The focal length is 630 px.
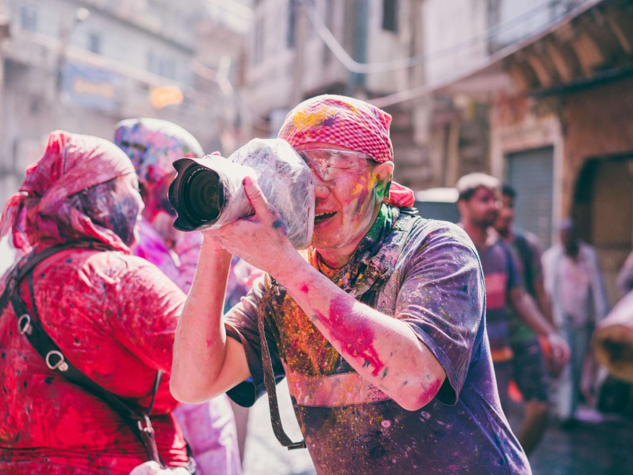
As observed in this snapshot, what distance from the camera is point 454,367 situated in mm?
1258

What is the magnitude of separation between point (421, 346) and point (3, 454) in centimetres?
127

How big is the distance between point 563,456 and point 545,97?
212 inches

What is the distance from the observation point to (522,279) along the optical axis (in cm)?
489

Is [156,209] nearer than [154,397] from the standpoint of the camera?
No

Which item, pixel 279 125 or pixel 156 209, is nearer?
pixel 156 209

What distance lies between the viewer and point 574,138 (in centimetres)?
825

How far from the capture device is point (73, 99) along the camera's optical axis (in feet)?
65.1

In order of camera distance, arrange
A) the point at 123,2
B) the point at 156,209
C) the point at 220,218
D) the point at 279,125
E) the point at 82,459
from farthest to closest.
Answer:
the point at 123,2 > the point at 279,125 > the point at 156,209 > the point at 82,459 > the point at 220,218

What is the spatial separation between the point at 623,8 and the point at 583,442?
169 inches

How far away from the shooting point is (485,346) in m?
1.48

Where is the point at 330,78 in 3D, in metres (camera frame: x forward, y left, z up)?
(16.26, -0.38, 4.12)

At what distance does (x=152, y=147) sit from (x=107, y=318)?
1450 mm

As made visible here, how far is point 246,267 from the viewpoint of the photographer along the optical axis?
8.71 ft

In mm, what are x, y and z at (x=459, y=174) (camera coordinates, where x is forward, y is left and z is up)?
(14756, -3359, 1483)

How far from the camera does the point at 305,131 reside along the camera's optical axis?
56.0 inches

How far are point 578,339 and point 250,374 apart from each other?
5.41 m

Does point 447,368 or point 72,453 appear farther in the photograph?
point 72,453

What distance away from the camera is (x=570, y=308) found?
6.17 metres

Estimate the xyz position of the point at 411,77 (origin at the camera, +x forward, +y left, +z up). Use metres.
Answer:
(15.98, -2.41, 4.09)

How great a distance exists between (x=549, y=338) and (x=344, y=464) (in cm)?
348

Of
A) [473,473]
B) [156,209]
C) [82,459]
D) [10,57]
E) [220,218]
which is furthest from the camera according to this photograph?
[10,57]

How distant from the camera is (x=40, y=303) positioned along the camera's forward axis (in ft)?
5.82
